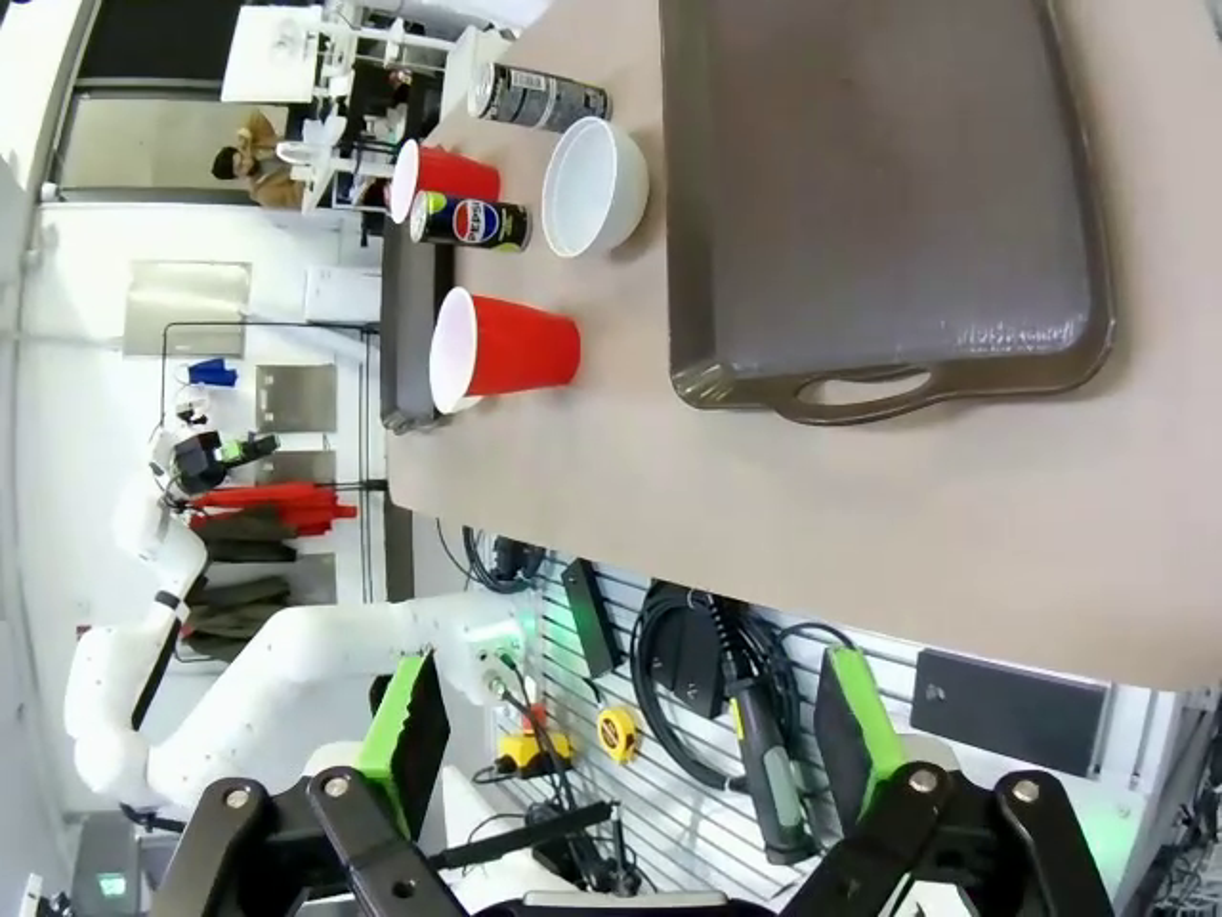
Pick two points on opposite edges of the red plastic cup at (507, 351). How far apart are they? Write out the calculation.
Physical size ≈ 13.3 cm
Opposite edges: (432, 351), (579, 351)
Size in the image = 579 − 432 = 147 px
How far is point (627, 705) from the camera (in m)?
0.814
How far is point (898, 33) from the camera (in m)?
0.302
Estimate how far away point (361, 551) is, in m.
4.038
